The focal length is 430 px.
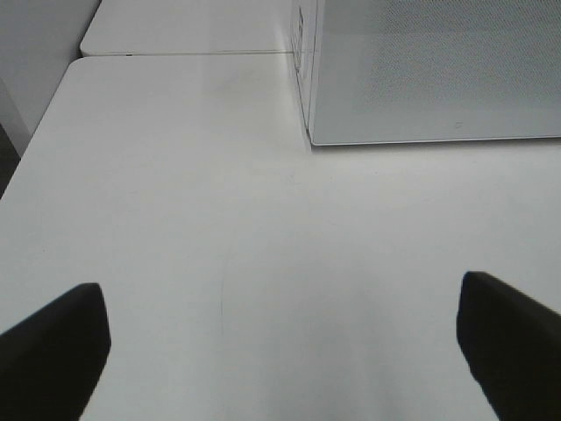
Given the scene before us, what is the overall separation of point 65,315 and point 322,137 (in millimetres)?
446

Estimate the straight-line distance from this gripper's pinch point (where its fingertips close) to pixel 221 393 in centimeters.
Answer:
26.4

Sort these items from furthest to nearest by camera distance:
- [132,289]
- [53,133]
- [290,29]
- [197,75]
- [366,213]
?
[290,29] > [197,75] > [53,133] > [366,213] > [132,289]

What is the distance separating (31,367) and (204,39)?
0.72m

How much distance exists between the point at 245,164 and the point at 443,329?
0.927ft

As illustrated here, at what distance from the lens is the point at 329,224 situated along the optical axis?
467 millimetres

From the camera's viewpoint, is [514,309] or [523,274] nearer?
[514,309]

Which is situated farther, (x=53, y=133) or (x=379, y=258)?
(x=53, y=133)

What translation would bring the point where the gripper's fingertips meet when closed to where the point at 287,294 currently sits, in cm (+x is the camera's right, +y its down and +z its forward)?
(0.8, 6.5, 28.7)

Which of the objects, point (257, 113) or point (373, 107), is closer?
point (373, 107)

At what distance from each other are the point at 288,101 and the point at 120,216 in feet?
0.94

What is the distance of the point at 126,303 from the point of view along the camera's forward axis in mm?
401

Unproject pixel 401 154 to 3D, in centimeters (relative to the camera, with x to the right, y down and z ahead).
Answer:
(15.4, -4.6, 54.4)

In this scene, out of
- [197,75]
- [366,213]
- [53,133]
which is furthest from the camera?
[197,75]

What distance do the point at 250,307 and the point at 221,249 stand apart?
7.3 centimetres

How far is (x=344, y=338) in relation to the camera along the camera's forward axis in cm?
37.8

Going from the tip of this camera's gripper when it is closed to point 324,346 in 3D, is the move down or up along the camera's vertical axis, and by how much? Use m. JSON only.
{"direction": "down", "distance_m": 0.102}

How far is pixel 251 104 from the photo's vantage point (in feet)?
2.02

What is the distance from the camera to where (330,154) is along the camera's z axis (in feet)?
1.78

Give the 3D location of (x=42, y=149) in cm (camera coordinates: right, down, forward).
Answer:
(-29.6, -5.2, 54.6)

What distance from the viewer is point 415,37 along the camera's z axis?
44.1 cm

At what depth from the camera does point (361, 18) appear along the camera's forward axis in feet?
1.38

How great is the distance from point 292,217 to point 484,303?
1.211 feet

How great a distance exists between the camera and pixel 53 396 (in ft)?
0.31

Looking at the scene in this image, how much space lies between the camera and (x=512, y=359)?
97mm

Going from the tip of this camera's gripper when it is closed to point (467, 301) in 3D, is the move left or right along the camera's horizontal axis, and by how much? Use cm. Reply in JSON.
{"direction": "right", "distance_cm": 5.0}

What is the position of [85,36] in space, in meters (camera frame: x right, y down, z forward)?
(-0.327, -0.262, 0.739)
